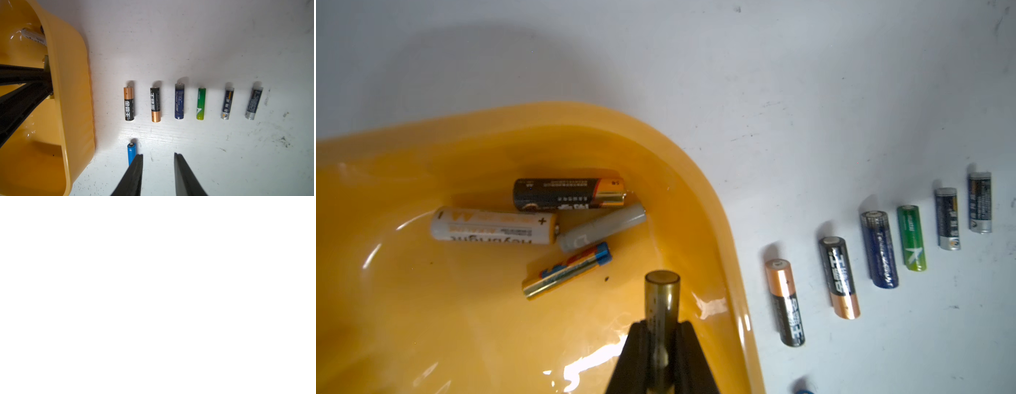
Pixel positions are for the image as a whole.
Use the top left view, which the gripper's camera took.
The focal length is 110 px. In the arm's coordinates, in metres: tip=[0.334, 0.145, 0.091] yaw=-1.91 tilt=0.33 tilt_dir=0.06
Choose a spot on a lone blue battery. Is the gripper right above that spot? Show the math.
Lone blue battery: pixel (132, 152)
Going straight down, the gripper lands at: (163, 123)
Gap right in the picture: about -0.049 m
Gap up in the picture: about -0.044 m
Picture right, in the arm's axes = (cos(yaw), sin(yaw)) = (cos(-1.91), sin(-1.91)) = (-0.333, -0.943)
Picture up, in the arm's axes = (-sin(yaw), cos(yaw)) = (0.943, -0.333)
Move = gap right * picture right + gap up * picture up = -0.049 * (-0.333, -0.943) + (-0.044) * (0.943, -0.333) = (-0.025, 0.061) m
Goal = tip + move = (0.334, 0.145) + (-0.025, 0.061) = (0.309, 0.206) m
Distance to move = sqrt((-0.025)^2 + 0.061^2) = 0.066 m
Lined up (within 0.02 m)? 0.066 >= 0.02, so no
